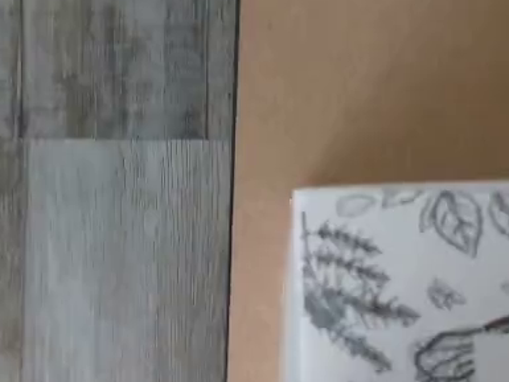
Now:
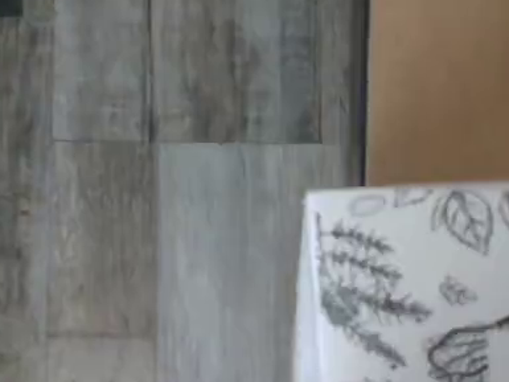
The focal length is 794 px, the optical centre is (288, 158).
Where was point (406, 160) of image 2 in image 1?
[277, 152]
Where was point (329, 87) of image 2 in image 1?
[217, 79]
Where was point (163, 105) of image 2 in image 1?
[35, 97]
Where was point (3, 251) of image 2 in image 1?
out of view
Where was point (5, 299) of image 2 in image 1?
out of view
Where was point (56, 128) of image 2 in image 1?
out of view
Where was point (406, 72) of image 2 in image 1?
[277, 55]
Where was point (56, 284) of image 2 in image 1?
out of view
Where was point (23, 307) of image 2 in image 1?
out of view
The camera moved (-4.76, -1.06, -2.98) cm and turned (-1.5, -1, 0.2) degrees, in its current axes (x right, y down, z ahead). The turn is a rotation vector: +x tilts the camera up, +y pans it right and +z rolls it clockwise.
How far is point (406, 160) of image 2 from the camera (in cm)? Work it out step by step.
In image 1: (277, 152)
Lens distortion: small
Without the rotation = (277, 152) rotated by (1.5, 1, -0.2) degrees = (291, 131)
Shift in x = 291 - 406 = -115 px
Pixels from centre = 291 - 288 = 3 px
Depth = (focal length * move right - pixels from centre * move ahead) / shift = (794 * (-4.76) - 3 * (-2.98)) / (-115) = (-3779.44 - (-8.94)) / (-115) = -3770.5 / (-115) = 32.8 cm
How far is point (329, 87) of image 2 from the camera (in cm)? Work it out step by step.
In image 1: (217, 79)
Lens distortion: small
Without the rotation = (217, 79) rotated by (1.5, 1, -0.2) degrees = (230, 58)
Shift in x = 230 - 329 = -99 px
Pixels from centre = 230 - 288 = -58 px
Depth = (focal length * move right - pixels from centre * move ahead) / shift = (794 * (-4.76) - (-58) * (-2.98)) / (-99) = (-3779.44 - 172.84) / (-99) = -3952.28 / (-99) = 39.9 cm
